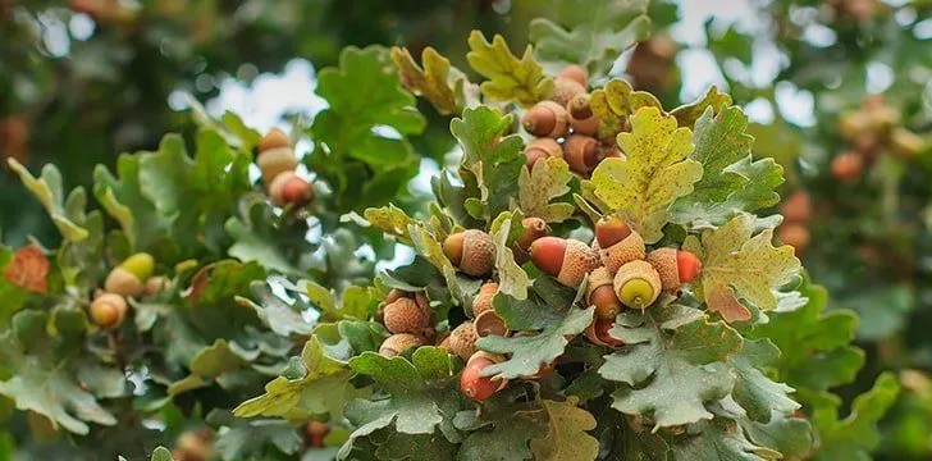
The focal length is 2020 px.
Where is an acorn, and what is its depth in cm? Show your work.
Position in the image: (563, 259)
Edges: (531, 250), (597, 266)
Span in the image = sqrt((597 - 531)^2 + (266 - 250)^2) = 68 px
True span ≈ 2.5 cm
Depth = focal length * true span / span in the image = 2020 * 2.5 / 68 = 74.3 cm
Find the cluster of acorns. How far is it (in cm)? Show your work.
Position in the image: (553, 258)
Edges: (382, 345), (694, 255)
Span in the image = sqrt((694 - 382)^2 + (345 - 255)^2) = 325 px
True span ≈ 12.2 cm
Depth = focal length * true span / span in the image = 2020 * 12.2 / 325 = 75.8 cm
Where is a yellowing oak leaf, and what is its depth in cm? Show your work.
Position in the image: (648, 172)
Edges: (631, 226), (667, 115)
Span in the image = sqrt((667 - 631)^2 + (226 - 115)^2) = 117 px
True span ≈ 4.3 cm
Depth = focal length * true span / span in the image = 2020 * 4.3 / 117 = 74.2 cm
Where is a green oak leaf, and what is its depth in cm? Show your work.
Position in the image: (670, 364)
Edges: (603, 377), (740, 347)
Span in the image = sqrt((740 - 603)^2 + (377 - 347)^2) = 140 px
True span ≈ 5.1 cm
Depth = focal length * true span / span in the image = 2020 * 5.1 / 140 = 73.6 cm
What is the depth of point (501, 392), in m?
0.763
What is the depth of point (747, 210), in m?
0.778
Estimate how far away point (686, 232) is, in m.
0.770
